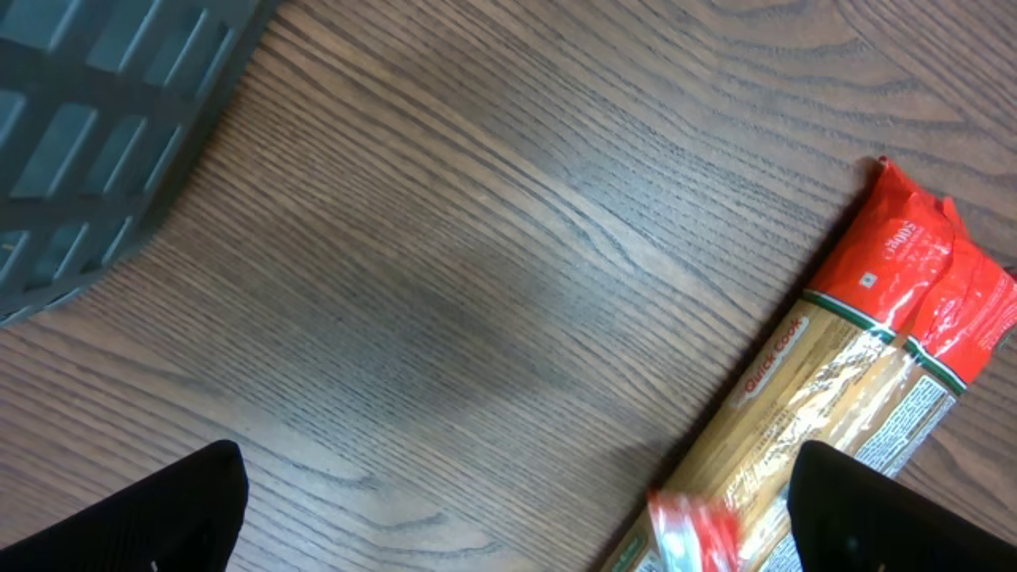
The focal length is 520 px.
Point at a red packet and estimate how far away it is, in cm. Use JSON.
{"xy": [685, 525], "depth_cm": 22.9}
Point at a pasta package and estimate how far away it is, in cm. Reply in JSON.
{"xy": [860, 366], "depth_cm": 21.0}
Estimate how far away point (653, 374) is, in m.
0.244
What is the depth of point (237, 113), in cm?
21.7
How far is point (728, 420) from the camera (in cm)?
23.1
